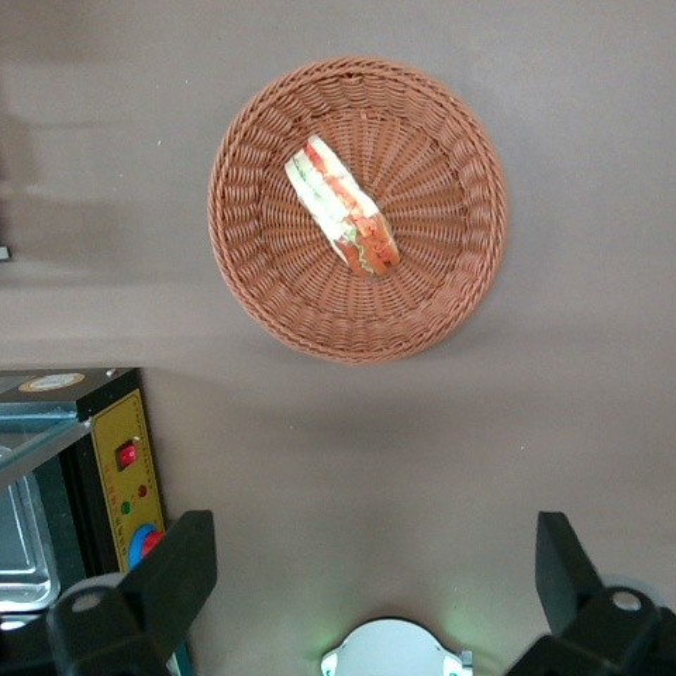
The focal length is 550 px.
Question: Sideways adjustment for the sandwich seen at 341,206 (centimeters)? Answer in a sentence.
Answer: To line the gripper up with the sandwich seen at 341,206, it needs to move 5.5 centimeters left.

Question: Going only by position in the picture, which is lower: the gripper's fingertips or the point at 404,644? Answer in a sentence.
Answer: In the picture, the point at 404,644 appears lower than the gripper's fingertips.

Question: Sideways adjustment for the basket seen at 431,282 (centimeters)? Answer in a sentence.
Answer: To line the gripper up with the basket seen at 431,282, it needs to move 2.6 centimeters right.

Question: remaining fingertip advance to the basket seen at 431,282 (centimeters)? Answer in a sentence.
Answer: The approach depth from the fingertips to the basket seen at 431,282 is about 43.7 centimeters.

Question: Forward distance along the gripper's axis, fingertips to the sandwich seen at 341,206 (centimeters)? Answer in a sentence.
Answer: The approach depth from the fingertips to the sandwich seen at 341,206 is about 33.5 centimeters.

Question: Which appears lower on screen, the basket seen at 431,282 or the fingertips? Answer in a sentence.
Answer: The fingertips are lower in the picture.

